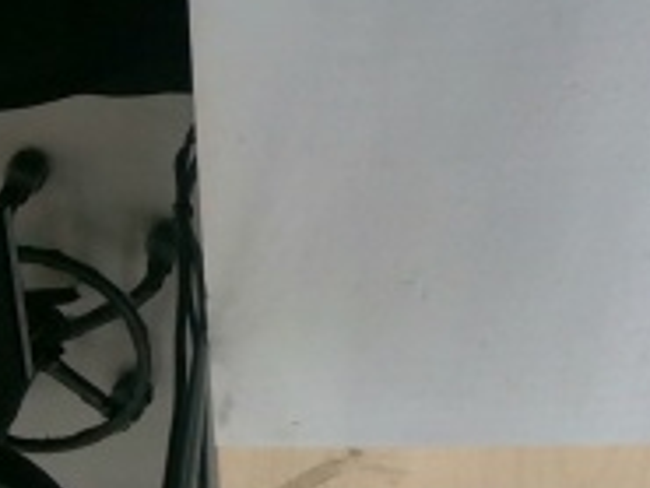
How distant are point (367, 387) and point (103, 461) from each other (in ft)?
3.788

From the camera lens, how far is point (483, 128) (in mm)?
349

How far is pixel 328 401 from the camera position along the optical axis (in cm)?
41.6

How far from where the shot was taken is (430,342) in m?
0.400

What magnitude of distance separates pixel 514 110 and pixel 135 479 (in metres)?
1.295

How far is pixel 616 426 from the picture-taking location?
16.98 inches

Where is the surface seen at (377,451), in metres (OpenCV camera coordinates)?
(0.031, 0.123, 0.467)

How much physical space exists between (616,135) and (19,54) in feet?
1.047

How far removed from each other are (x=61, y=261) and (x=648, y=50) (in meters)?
0.876

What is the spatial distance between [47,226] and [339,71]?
975 mm

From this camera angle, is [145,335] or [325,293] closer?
[325,293]

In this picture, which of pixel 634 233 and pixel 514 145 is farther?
pixel 634 233

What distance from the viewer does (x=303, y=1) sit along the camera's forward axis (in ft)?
1.047

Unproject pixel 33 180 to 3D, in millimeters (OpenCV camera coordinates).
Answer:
(-437, -95, 1122)

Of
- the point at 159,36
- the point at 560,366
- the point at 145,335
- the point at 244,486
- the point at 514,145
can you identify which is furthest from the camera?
the point at 145,335

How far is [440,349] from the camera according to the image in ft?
1.321

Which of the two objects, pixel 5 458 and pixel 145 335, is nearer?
pixel 5 458

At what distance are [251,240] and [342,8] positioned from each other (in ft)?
0.387

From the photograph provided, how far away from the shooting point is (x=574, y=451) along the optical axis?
0.472 m

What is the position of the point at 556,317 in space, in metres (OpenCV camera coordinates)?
(0.117, 0.037, 0.397)

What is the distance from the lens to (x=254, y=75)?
332mm

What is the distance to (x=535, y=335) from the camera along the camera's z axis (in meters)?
0.401

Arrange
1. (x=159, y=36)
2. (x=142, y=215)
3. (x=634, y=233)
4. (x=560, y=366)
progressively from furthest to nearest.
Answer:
(x=142, y=215), (x=159, y=36), (x=560, y=366), (x=634, y=233)
